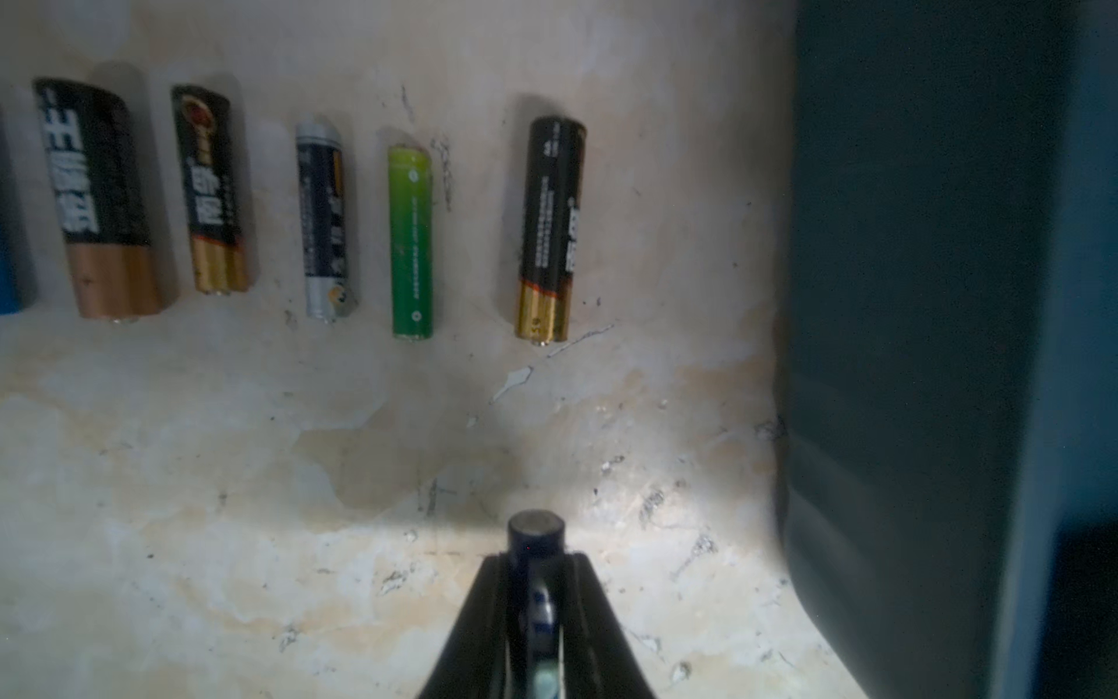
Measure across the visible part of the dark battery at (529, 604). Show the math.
Actual span ≈ 1.1 cm
Endpoints: (509, 604), (562, 604)
Apparent span = 562 - 509 = 53 px
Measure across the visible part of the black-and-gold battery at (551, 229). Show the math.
Actual span ≈ 1.3 cm
Endpoints: (522, 227), (576, 231)
Apparent span = sqrt((576 - 522)^2 + (231 - 227)^2) = 54 px
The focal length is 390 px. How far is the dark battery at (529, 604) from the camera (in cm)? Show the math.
Distance = focal length * actual span / apparent span = 390 * 1.1 / 53 = 8.1 cm
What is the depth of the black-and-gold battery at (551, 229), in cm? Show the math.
Distance = focal length * actual span / apparent span = 390 * 1.3 / 54 = 9.4 cm
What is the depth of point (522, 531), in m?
0.085
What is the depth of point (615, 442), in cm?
11.5
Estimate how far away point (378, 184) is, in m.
0.101
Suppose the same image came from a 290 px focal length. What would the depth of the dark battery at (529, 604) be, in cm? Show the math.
Distance = focal length * actual span / apparent span = 290 * 1.1 / 53 = 6.0 cm
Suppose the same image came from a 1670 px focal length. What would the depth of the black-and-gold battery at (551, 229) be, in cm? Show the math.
Distance = focal length * actual span / apparent span = 1670 * 1.3 / 54 = 40.2 cm
